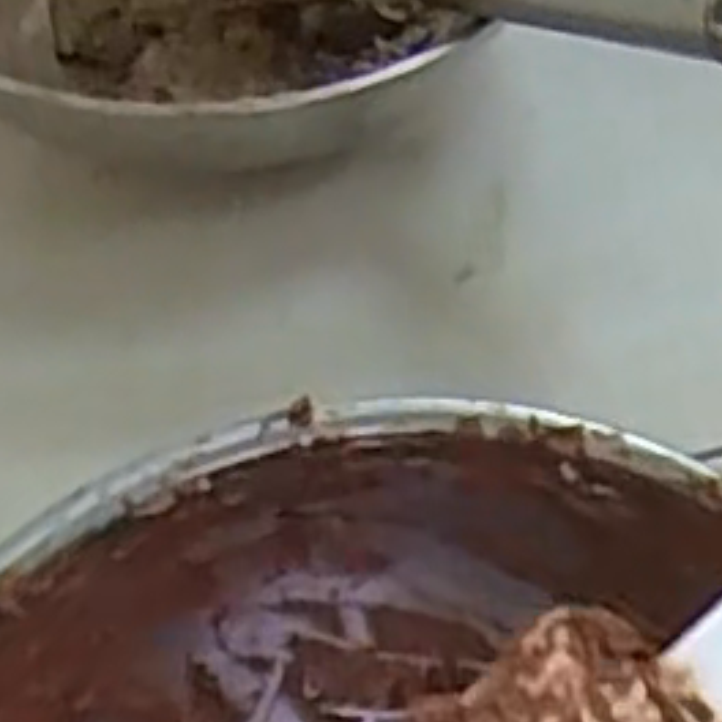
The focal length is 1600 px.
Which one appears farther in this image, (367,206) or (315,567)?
(367,206)

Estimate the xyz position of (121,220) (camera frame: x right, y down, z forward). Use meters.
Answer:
(-0.078, -0.047, 0.535)

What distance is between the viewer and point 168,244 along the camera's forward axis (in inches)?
20.87

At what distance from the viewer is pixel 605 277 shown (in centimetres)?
51.6

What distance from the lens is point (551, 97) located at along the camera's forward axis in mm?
538

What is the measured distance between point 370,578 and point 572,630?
0.492 ft

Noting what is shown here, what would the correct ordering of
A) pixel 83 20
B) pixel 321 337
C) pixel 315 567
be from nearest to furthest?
pixel 315 567, pixel 321 337, pixel 83 20

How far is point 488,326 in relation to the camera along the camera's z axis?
1.689ft

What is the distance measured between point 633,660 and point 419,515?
0.469 feet

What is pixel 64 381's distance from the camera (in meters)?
0.51

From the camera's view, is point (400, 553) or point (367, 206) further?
point (367, 206)

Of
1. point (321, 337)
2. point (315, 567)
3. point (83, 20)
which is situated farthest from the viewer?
point (83, 20)

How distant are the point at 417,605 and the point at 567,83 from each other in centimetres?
20.9

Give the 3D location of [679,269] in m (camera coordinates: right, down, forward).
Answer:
(0.104, -0.029, 0.515)

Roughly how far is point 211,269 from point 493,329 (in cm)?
9.3

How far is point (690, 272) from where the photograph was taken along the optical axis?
0.51 metres

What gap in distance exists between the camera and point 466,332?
20.24 inches

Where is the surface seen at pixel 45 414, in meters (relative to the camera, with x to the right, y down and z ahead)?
(-0.094, 0.015, 0.498)

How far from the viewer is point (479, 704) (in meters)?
0.26

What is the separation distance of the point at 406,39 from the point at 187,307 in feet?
0.41

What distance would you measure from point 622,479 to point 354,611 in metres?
0.08

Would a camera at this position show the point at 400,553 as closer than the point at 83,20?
Yes

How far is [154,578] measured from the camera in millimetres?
388
